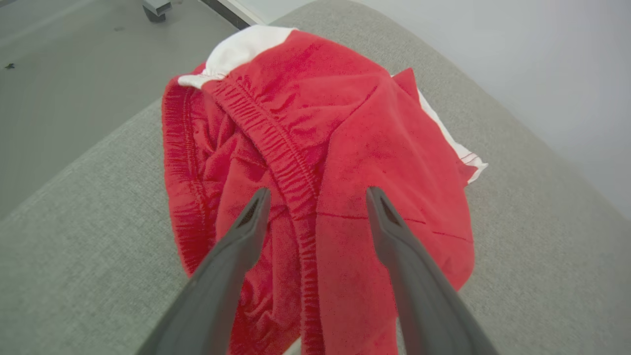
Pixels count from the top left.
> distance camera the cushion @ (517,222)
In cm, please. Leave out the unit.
20.0
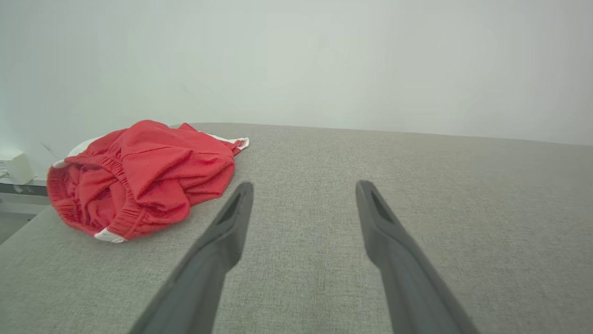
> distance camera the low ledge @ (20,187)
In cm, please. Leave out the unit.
72.5
